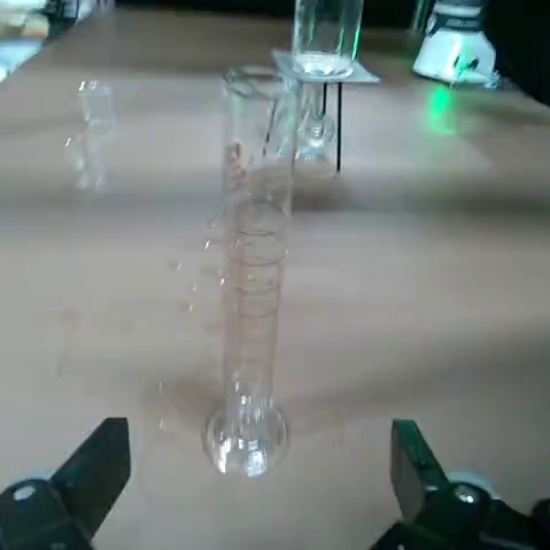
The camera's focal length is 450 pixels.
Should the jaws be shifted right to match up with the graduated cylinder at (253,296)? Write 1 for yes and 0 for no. 0
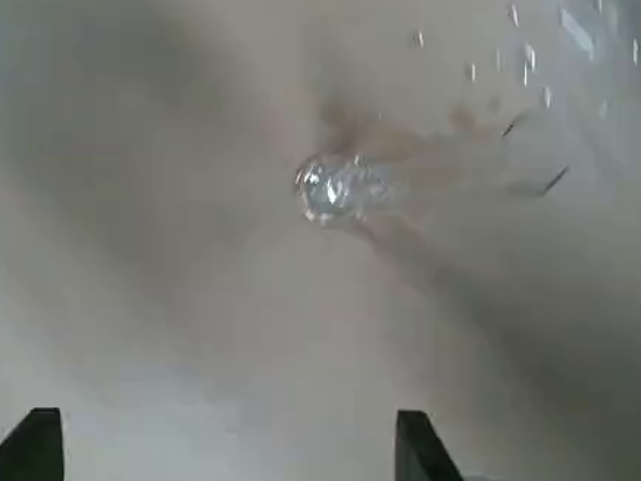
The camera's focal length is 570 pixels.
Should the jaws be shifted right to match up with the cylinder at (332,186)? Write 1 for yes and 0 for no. 1
